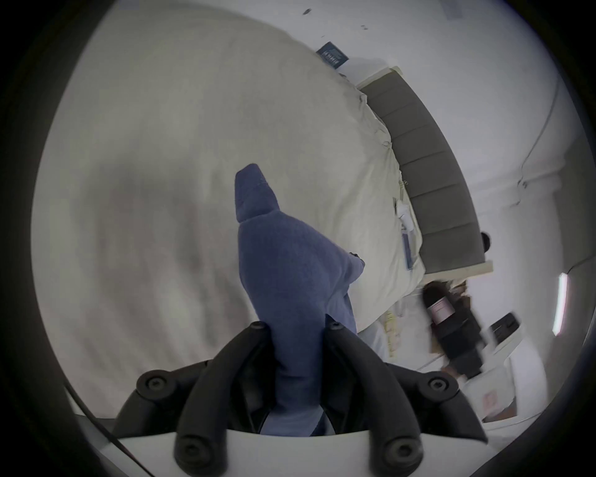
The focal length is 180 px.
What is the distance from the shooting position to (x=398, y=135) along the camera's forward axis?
0.66 meters

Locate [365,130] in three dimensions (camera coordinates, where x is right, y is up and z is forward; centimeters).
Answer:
(24.4, 39.8, 53.7)

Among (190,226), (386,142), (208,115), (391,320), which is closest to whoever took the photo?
(190,226)

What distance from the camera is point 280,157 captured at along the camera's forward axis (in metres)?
0.25

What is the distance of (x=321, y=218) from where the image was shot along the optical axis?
284 mm

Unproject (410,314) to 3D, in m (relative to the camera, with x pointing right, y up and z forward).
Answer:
(1.455, -0.986, 1.859)

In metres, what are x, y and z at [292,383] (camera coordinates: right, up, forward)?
(-0.003, -0.077, 0.073)

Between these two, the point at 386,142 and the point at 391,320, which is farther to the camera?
the point at 391,320

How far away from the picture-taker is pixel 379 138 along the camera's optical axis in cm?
63.3

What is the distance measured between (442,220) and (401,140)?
1.348ft

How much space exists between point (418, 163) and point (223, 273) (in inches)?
32.27

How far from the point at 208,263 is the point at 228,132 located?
0.17m

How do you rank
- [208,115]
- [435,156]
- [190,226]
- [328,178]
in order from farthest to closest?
[435,156]
[328,178]
[208,115]
[190,226]

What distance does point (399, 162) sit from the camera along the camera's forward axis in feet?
2.19

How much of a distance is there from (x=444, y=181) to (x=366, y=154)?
38.5 centimetres

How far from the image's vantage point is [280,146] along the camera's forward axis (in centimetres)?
25.0

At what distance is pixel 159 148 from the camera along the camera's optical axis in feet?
0.43

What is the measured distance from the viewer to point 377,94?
27.85 inches

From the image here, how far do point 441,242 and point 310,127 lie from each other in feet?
2.07

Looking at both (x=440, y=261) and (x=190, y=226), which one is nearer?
(x=190, y=226)

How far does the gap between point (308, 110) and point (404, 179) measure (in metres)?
0.55

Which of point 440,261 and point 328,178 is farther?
point 440,261

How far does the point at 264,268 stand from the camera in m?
0.10
